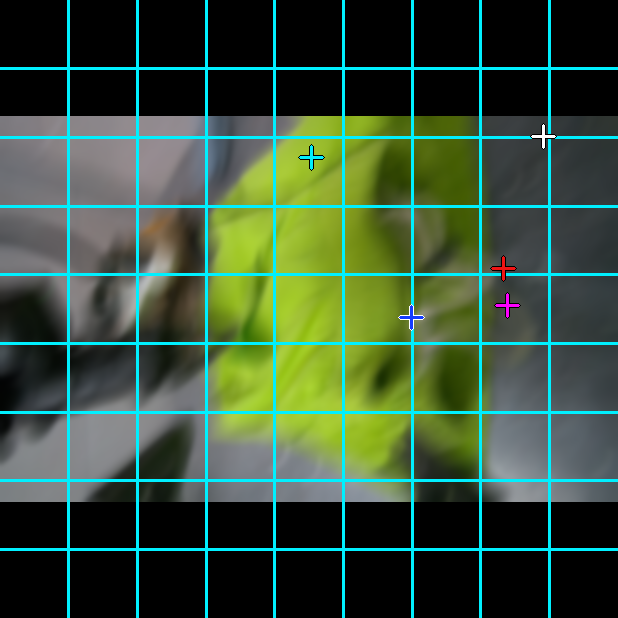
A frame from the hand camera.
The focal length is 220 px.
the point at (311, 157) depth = 192 mm
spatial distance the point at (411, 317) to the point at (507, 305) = 51 mm
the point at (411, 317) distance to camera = 133 mm
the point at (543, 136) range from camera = 113 mm
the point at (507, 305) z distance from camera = 124 mm
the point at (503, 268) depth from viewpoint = 125 mm
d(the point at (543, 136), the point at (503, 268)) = 64 mm
